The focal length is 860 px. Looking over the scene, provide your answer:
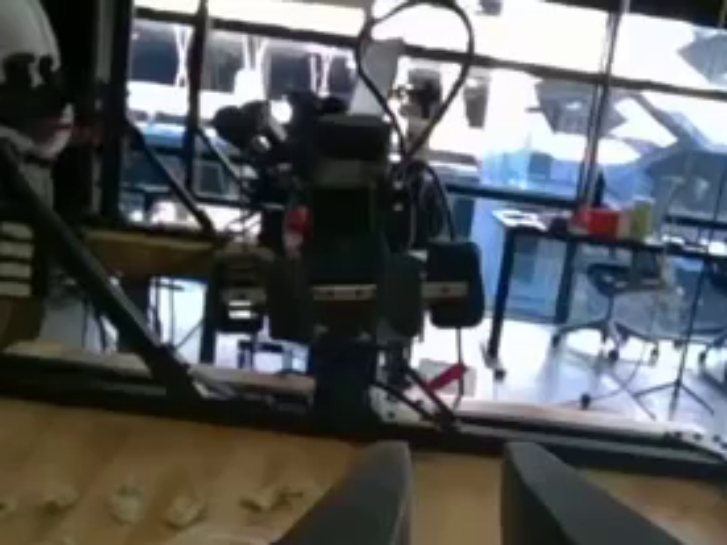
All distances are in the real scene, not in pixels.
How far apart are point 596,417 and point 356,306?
0.395 m

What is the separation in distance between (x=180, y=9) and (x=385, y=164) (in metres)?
4.491

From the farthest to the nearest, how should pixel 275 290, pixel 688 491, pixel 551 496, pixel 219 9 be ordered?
pixel 219 9, pixel 688 491, pixel 275 290, pixel 551 496

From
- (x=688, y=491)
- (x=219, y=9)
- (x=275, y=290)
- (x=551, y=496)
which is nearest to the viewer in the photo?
(x=551, y=496)

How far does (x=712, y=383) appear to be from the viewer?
175.09 inches

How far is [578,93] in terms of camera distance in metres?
4.708

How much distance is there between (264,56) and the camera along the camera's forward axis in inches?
189.23

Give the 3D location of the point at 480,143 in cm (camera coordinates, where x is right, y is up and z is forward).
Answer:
(64.3, 69.6, 475.3)

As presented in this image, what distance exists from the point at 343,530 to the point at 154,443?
2.130ft

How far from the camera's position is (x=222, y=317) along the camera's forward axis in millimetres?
601

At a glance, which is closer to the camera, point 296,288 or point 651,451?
point 296,288

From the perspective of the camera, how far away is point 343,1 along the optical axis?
4777mm

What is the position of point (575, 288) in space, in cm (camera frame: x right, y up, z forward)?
(114.9, -8.9, 463.0)

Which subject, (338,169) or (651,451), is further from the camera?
(651,451)

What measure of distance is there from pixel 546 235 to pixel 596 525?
447.5cm

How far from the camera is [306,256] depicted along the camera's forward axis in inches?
23.78

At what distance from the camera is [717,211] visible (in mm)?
4693

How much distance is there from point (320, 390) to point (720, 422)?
3.541 metres

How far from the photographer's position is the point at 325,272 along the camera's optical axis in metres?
0.603

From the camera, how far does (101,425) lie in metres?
0.721

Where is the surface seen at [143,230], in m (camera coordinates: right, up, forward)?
(-0.468, 0.087, 1.866)

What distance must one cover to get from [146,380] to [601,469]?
425 millimetres
